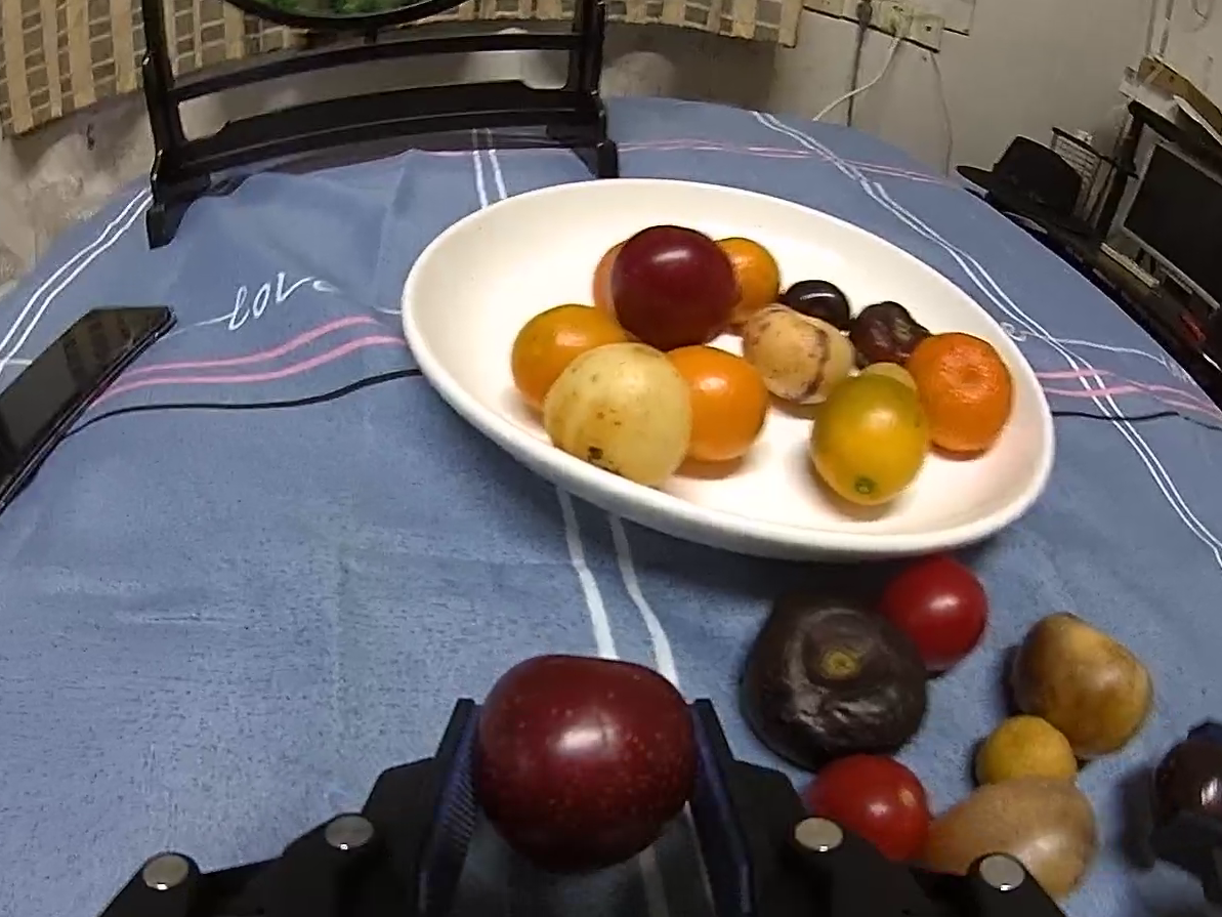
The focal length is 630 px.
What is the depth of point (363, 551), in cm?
16.9
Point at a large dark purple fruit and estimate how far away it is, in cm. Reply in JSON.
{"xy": [674, 289], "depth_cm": 17.1}
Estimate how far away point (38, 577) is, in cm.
15.3
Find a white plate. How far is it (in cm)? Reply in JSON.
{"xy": [520, 257], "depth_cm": 26.0}
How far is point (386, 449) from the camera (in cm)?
19.7
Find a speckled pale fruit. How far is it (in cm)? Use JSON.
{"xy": [618, 410], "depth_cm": 15.1}
